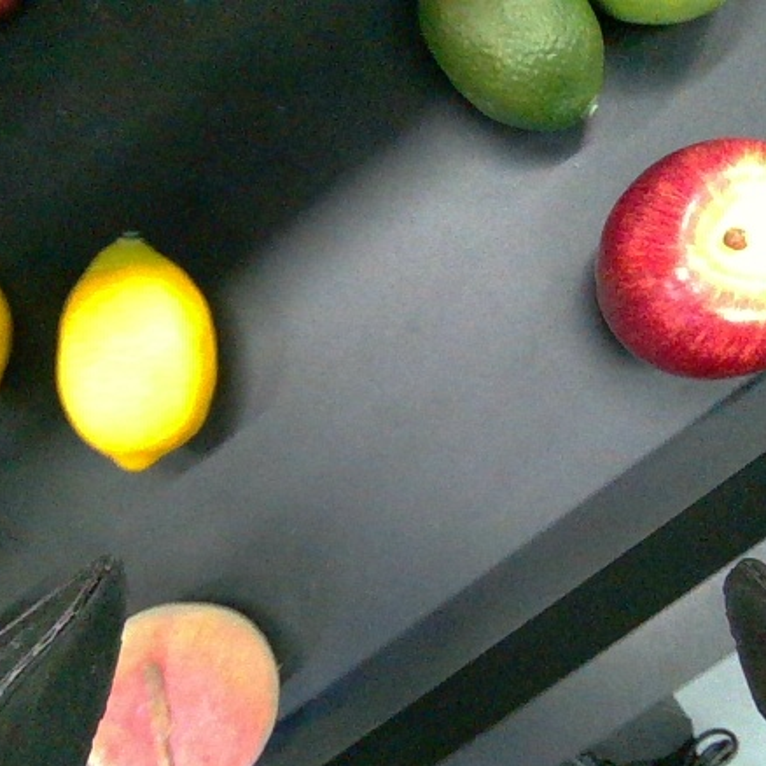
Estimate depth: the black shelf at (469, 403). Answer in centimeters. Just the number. 31.0
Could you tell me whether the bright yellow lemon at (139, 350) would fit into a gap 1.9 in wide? Nope.
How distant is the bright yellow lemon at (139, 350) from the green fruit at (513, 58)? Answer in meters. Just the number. 0.184
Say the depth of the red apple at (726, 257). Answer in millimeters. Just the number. 218
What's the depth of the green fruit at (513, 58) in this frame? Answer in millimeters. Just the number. 266
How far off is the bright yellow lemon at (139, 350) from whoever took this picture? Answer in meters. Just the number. 0.276
